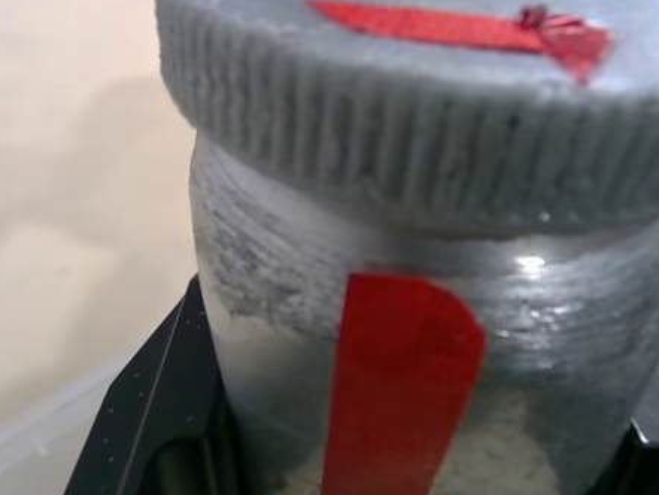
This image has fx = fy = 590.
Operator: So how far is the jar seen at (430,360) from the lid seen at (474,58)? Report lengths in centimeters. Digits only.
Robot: 2.8
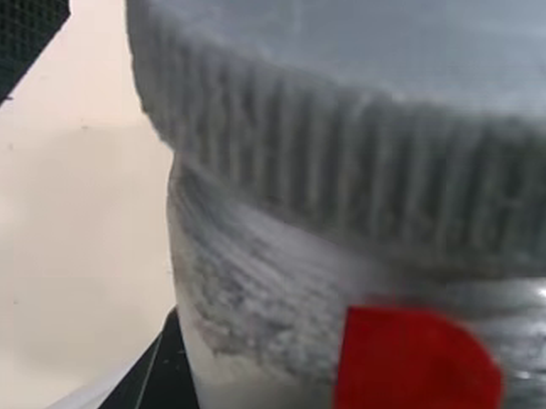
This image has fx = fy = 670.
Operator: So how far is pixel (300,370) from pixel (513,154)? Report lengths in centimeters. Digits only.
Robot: 2.4
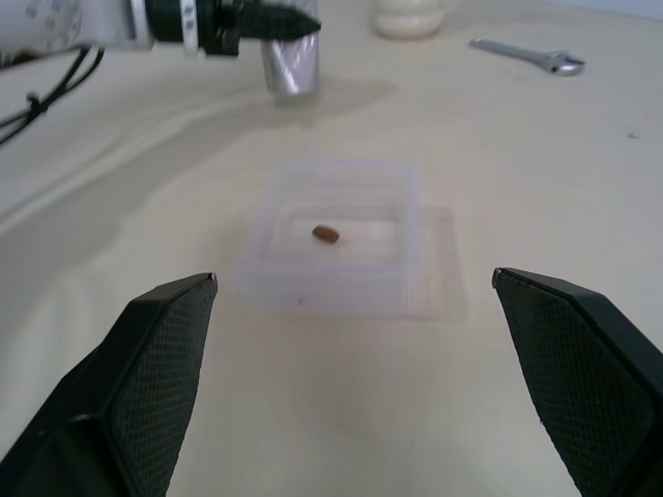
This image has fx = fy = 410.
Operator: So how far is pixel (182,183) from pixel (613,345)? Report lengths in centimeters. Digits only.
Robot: 31.2
